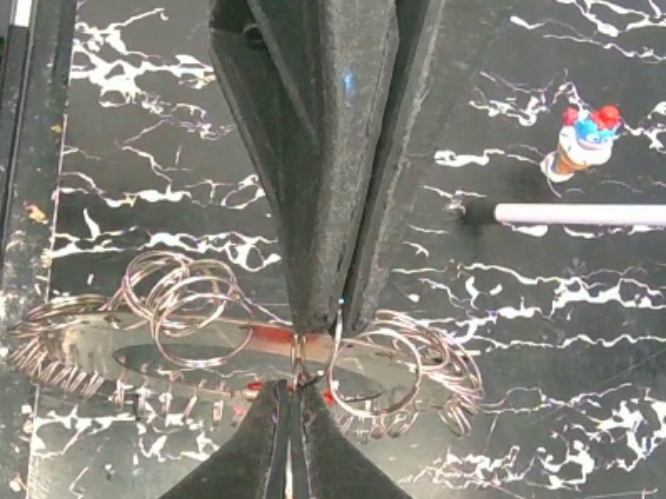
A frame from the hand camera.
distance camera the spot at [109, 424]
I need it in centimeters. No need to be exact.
Looks like 40 cm.
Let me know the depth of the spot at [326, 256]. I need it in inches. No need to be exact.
The camera is 5 in from the spot at [326, 256].
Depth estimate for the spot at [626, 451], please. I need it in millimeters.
Maybe 491 mm.
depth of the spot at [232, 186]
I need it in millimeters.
Estimated at 482 mm.
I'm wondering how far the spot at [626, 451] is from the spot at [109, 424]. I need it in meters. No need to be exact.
About 0.38 m, straight-line.
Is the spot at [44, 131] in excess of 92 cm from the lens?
No.
